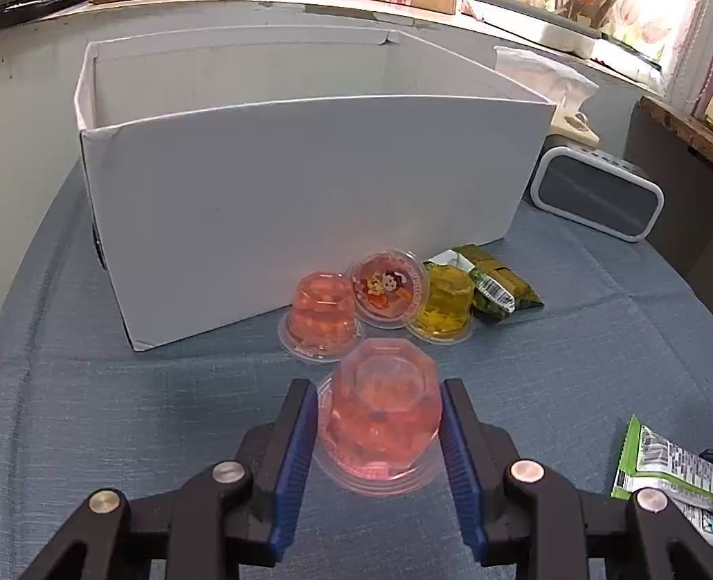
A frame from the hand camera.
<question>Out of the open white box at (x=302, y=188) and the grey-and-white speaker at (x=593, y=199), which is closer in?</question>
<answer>The open white box.</answer>
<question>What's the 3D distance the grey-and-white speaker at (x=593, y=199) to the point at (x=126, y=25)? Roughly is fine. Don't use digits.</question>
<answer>Fifty-five centimetres.</answer>
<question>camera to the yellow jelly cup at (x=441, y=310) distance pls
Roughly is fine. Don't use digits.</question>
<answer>Twenty-four centimetres.</answer>
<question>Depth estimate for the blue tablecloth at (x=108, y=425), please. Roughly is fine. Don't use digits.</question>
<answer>Seventeen centimetres.</answer>
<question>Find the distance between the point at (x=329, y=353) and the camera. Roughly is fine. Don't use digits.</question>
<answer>Twenty-two centimetres.</answer>
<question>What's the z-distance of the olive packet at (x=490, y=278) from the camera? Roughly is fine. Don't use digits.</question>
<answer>Twenty-five centimetres.</answer>
